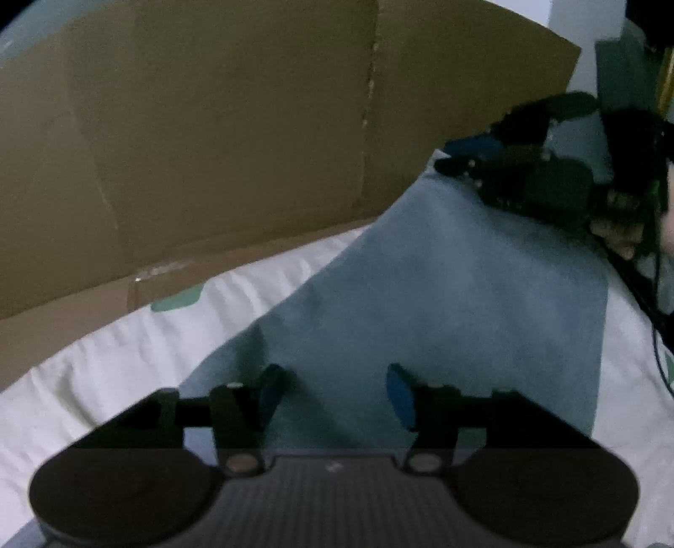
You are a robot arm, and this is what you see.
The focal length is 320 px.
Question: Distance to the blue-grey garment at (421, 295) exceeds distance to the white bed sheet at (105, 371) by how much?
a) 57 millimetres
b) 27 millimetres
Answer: a)

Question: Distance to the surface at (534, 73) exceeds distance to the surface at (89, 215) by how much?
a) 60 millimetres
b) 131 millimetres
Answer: a)

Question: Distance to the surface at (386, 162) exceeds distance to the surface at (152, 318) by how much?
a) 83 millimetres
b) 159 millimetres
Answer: a)

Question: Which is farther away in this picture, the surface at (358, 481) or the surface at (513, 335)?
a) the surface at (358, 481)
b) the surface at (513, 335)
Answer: b)

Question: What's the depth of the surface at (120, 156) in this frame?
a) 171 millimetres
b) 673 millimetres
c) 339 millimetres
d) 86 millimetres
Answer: a)

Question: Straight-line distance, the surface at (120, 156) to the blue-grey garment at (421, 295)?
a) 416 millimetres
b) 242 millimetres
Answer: b)

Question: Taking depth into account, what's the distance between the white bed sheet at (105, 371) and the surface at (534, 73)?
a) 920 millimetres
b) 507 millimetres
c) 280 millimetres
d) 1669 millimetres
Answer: b)

